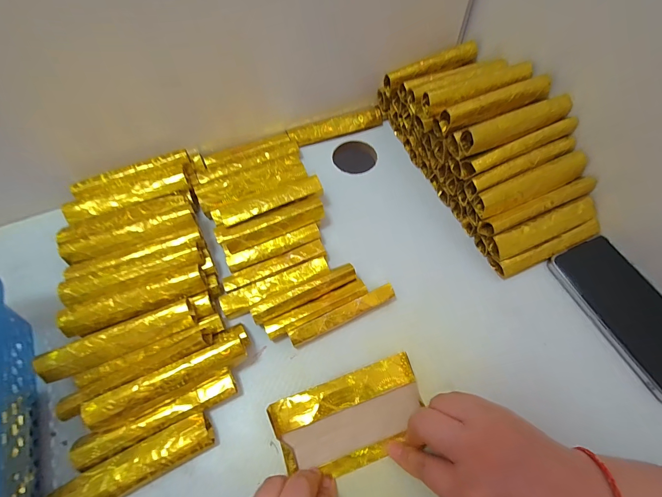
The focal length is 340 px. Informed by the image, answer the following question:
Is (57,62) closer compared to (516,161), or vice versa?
(516,161)

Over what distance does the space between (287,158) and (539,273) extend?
0.321 meters

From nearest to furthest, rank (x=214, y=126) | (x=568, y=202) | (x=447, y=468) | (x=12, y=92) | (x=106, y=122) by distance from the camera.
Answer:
(x=447, y=468) < (x=568, y=202) < (x=12, y=92) < (x=106, y=122) < (x=214, y=126)

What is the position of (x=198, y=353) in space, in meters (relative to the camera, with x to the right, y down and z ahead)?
(-0.116, 0.092, 0.295)

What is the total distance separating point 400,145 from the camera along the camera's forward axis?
461mm

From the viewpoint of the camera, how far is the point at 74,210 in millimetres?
372

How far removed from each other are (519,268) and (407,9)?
0.433 metres

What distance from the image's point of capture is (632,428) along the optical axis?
0.985 ft

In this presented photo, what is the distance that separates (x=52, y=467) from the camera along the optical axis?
286mm

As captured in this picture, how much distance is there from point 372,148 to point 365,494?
15.15 inches

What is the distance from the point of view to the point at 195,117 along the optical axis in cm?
60.6

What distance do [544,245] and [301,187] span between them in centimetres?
27.4

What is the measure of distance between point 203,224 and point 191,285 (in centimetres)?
9.3

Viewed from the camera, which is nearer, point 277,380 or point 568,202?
point 277,380

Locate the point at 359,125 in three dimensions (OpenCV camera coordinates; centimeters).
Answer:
(3.9, -17.0, 46.7)

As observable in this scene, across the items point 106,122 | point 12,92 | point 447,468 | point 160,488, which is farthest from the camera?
point 106,122

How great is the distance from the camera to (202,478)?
0.941 feet

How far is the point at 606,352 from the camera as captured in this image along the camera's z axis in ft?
1.084

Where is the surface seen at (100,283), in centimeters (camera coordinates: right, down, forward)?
(-22.3, 3.4, 32.5)

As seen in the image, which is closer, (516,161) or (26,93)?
(516,161)

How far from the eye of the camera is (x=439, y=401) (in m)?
0.266

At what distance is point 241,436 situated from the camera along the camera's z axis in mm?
302

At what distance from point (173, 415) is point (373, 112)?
42.9 centimetres
